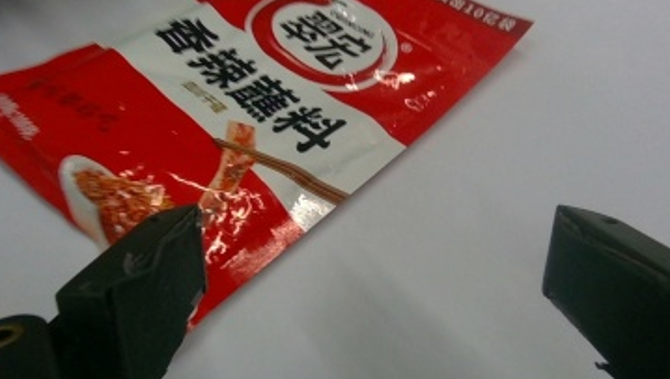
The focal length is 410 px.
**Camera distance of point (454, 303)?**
Maybe 14.2 centimetres.

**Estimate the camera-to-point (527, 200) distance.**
Looks like 16.5 centimetres.

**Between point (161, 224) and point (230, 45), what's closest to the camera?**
Point (161, 224) is the nearer one.

